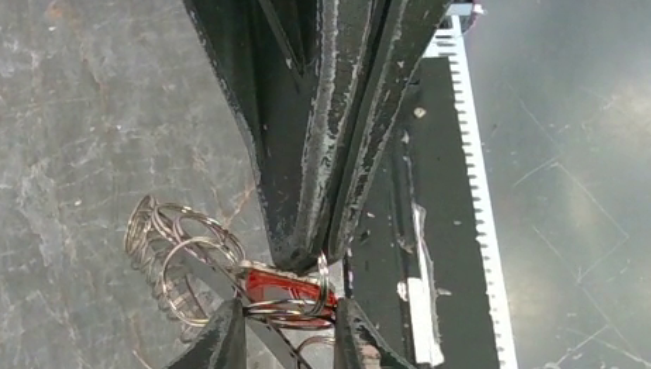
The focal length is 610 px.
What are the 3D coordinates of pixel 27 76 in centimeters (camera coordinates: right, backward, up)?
(-28.0, -56.7, 10.1)

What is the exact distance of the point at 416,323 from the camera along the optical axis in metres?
0.487

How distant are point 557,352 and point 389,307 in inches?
5.40

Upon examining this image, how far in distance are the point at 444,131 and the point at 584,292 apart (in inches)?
7.18

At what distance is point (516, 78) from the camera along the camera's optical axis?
1.952 ft

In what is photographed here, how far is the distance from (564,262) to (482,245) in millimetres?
69

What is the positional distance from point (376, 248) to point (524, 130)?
18.2cm

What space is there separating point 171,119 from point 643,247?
1.404 ft

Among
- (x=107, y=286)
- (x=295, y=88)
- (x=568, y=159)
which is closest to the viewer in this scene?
(x=295, y=88)

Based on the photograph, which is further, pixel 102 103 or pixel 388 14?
pixel 102 103

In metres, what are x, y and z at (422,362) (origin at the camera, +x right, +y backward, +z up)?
(0.076, -0.474, -0.141)

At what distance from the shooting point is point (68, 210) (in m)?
0.511

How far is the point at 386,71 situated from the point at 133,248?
0.417 meters

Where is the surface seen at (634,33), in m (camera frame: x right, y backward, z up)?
(0.304, -0.627, 0.148)

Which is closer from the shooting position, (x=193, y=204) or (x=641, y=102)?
(x=193, y=204)

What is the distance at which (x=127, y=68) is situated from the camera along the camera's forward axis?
578 millimetres

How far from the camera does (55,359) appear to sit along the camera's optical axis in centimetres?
45.7

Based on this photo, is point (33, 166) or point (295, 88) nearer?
point (295, 88)

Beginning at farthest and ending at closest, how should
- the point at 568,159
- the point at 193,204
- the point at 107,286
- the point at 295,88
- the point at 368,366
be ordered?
1. the point at 568,159
2. the point at 193,204
3. the point at 107,286
4. the point at 295,88
5. the point at 368,366

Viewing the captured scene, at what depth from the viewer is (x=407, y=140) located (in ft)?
1.832

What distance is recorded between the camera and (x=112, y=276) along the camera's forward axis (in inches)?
19.25

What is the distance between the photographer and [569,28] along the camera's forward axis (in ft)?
2.048

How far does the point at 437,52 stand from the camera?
0.602 meters
